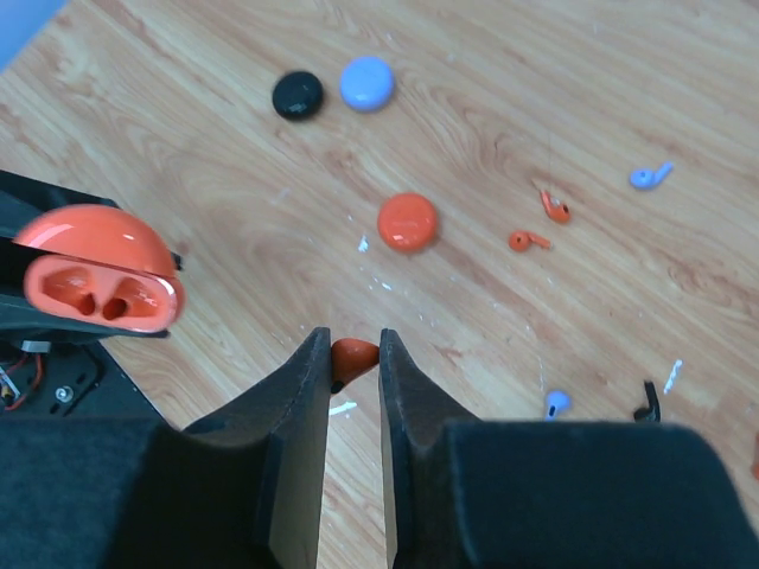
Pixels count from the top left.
Before I pick it up, is the orange disc at (x=408, y=222) wider than 2.4 centimetres?
Yes.
Along the viewing direction, how far away is the open case at (x=101, y=285), in centimeters? No need to be exact.
15 centimetres.
Hey, which is nearer the camera, the black bud at (x=651, y=404) or the small orange earbud at (x=352, y=356)?
The small orange earbud.
Depth reading at the orange disc at (x=408, y=222), in centimeters? No need to be exact.
37 centimetres.
